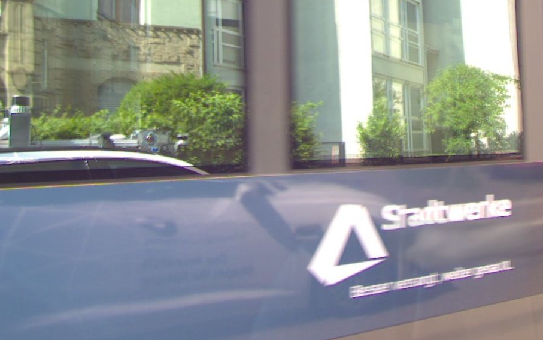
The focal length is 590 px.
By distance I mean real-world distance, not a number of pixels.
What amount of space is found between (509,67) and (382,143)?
3.22ft

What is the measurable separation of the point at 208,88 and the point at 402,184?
253cm

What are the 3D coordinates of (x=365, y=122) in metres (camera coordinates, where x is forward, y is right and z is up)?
(2.69, 0.43, 0.21)

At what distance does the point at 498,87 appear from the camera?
3.12 meters

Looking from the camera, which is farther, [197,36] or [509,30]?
[197,36]

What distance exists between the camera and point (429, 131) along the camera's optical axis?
2967mm

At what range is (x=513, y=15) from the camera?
9.77 ft

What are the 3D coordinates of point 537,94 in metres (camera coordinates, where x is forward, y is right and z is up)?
(3.02, 1.40, 0.38)

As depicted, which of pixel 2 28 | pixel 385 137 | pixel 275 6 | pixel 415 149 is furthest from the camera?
pixel 2 28

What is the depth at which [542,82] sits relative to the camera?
118 inches

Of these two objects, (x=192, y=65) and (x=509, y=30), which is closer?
(x=509, y=30)

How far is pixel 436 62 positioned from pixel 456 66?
14cm

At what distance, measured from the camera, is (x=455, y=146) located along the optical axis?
2974 millimetres

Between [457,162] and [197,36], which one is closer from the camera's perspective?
[457,162]

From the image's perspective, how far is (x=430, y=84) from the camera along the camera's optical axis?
295 cm

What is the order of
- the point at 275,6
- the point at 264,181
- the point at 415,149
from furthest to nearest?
the point at 264,181
the point at 415,149
the point at 275,6

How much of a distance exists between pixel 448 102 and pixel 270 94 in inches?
48.2

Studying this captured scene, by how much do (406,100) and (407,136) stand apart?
0.67ft

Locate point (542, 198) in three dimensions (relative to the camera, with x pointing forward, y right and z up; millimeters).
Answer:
(2993, 1387, -139)

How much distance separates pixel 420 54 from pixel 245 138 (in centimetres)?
192

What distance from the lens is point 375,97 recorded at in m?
2.68

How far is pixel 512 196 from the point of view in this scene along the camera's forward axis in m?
2.90

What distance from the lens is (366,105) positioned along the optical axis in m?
2.71
